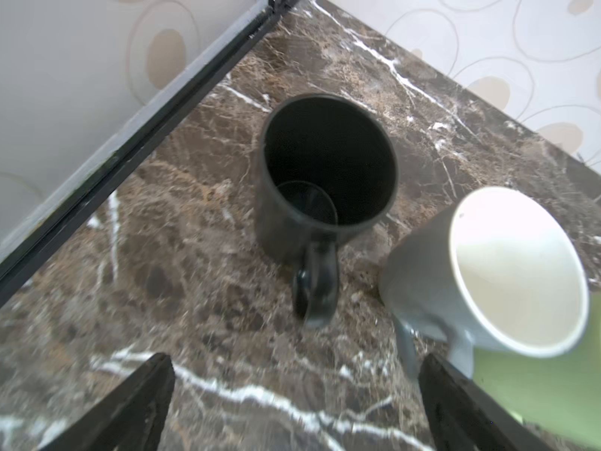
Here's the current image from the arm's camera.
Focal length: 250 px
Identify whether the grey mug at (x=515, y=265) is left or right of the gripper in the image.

Aligning the TCP with the grey mug at (x=515, y=265) requires a shift to the right.

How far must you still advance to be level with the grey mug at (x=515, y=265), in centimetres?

The forward distance from the fingertips along the tool axis to the grey mug at (x=515, y=265) is 6.5 cm.

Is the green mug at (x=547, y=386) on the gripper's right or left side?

To bring the tool in line with the green mug at (x=547, y=386), nudge it right.

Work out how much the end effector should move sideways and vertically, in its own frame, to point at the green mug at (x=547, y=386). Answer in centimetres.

In gripper coordinates, pointing the fingers straight at the green mug at (x=547, y=386) calls for a shift of 14.3 cm to the right and 5.1 cm down.

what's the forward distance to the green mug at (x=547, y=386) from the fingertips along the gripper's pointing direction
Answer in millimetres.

Along the gripper's pointing direction, the green mug at (x=547, y=386) lies ahead of the fingertips by 26 mm.

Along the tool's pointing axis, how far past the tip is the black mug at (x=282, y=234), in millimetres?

The approach-axis offset between the TCP and the black mug at (x=282, y=234) is 72 mm.

